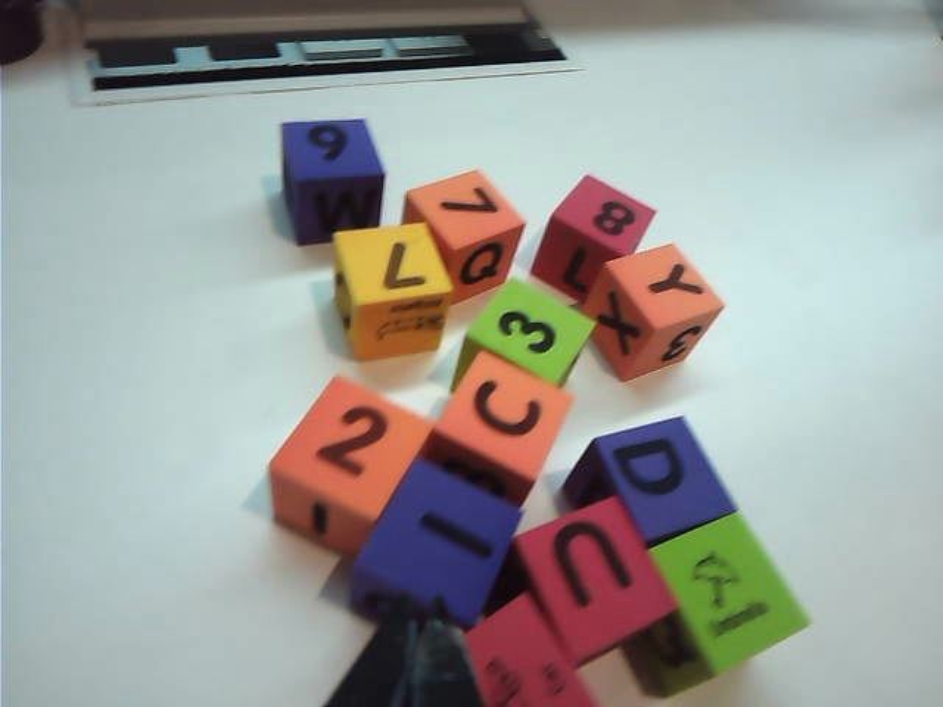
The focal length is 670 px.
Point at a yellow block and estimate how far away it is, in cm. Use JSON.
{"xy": [391, 279], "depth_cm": 33.6}
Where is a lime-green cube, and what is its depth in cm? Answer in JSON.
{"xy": [525, 327], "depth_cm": 33.4}
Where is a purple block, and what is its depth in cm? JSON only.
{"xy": [653, 464], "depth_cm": 30.1}
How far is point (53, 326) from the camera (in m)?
0.34
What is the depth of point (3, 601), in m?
0.26
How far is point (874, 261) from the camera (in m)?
0.50
